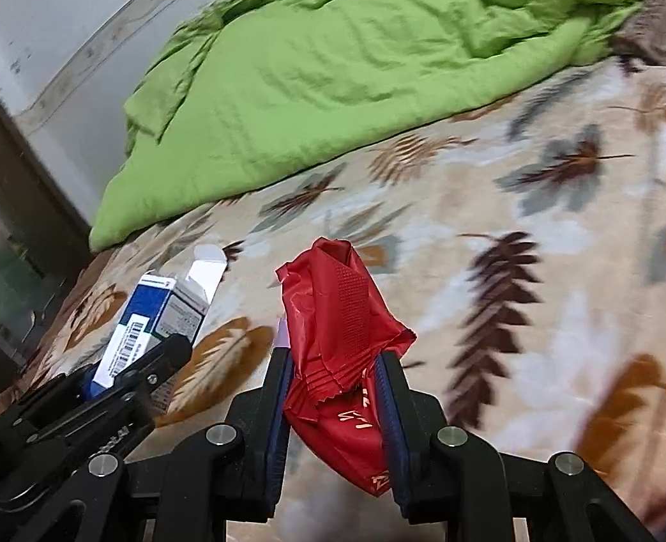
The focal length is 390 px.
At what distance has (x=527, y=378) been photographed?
208mm

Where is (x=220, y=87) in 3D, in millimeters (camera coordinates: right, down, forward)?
(-228, -371, 711)

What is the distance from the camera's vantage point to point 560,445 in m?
0.17

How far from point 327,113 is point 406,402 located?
2.120 feet

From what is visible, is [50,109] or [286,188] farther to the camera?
[50,109]

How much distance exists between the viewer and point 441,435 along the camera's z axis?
77 millimetres

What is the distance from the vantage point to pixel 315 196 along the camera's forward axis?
1.836 feet

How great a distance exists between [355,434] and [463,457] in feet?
0.13

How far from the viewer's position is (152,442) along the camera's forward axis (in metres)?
0.31

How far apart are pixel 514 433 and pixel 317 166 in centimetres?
55.0

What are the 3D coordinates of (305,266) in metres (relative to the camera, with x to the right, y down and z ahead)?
(-0.009, -0.002, 0.130)

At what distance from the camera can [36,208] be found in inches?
41.38

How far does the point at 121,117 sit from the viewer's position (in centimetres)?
108.4

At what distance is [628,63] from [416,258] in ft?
1.58

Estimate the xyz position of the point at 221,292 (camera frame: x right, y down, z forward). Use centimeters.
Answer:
(-14.0, 2.7, 47.9)

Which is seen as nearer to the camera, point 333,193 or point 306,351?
point 306,351

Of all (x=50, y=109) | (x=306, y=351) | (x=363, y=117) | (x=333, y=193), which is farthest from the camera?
(x=50, y=109)

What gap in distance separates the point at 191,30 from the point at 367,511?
0.94m

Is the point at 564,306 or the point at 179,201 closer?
the point at 564,306

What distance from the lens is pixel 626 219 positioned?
0.24 meters

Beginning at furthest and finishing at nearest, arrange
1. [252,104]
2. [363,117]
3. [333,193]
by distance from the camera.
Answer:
1. [252,104]
2. [363,117]
3. [333,193]

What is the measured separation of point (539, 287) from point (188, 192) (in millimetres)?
667

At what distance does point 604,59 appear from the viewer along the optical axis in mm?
452
